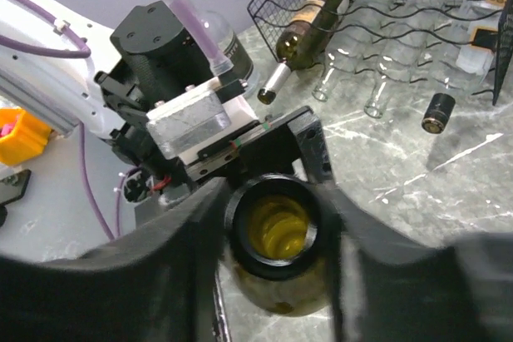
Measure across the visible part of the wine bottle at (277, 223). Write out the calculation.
Physical size ≈ 4.8 cm
Endpoints: (276, 312), (279, 174)
Apparent size = √((279 − 276)² + (312 − 174)²) = 138 px
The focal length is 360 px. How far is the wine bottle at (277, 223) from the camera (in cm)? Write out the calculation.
Distance from the camera = focal length × physical size ÷ apparent size = 360 × 4.8 ÷ 138 = 12.5 cm
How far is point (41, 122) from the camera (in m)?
0.834
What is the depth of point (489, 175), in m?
0.449
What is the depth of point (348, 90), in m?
0.605
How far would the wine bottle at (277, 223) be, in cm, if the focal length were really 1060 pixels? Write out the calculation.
Distance from the camera = focal length × physical size ÷ apparent size = 1060 × 4.8 ÷ 138 = 36.9 cm
